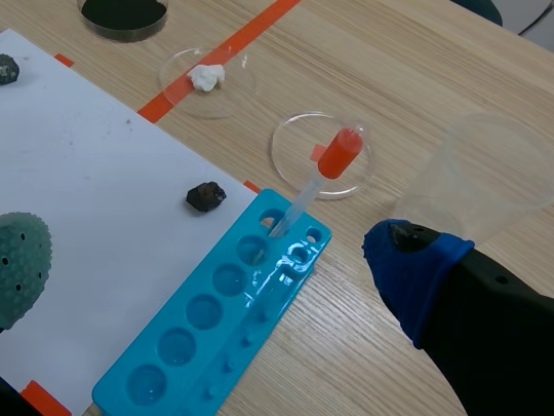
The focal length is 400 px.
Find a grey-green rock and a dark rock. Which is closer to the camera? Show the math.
Grey-green rock: pixel (0, 70), depth ~ 33.3 cm
Dark rock: pixel (206, 194), depth ~ 30.1 cm
Compare the depths: 30.1 < 33.3
Closer to the camera: dark rock
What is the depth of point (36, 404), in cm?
24.1
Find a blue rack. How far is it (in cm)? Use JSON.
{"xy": [221, 338], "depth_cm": 20.3}
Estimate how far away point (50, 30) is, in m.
0.385
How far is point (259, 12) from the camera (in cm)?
43.5
